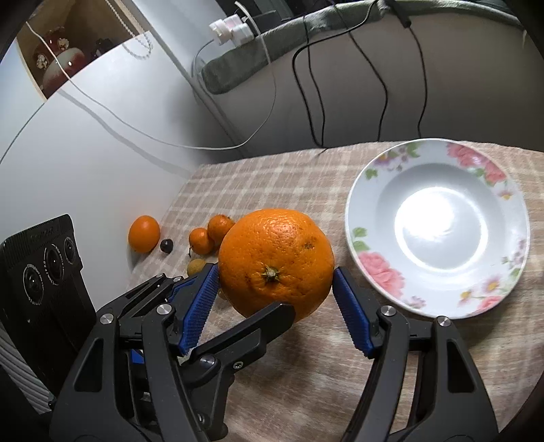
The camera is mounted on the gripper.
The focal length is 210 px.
Q1. Pixel column 312, row 333 or pixel column 271, row 215, which one's closer?
A1. pixel column 271, row 215

Q2. Estimate how far from the lens pixel column 262, row 367 is.
A2. around 146 millimeters

Q3. I want to know how far pixel column 312, row 333 is from pixel column 381, row 206.
A3. around 128 millimeters

Q4. how far away is pixel column 381, row 206 from the camera in this shot
A4. around 175 millimeters

Q5. Tell me which of pixel column 380, row 171 and pixel column 333, row 96 sits nearer to the lens.
A5. pixel column 380, row 171

Q6. What's the distance from my viewpoint to pixel column 243, row 178?
A6. around 344 millimeters

